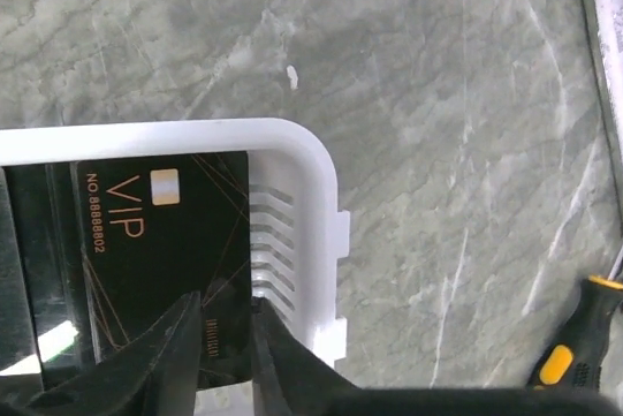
- Is the straight-line separation between the screwdriver near column 569, row 363 and the gripper's fingertips at most 97 millimetres? (yes/no)
- no
- how far and which way, in camera directions (left/right, up/down, forward/back), is the white basket near column 298, row 225 from the screwdriver near column 569, row 363?
- left: 131 millimetres / up: 60 millimetres / back: 66 millimetres
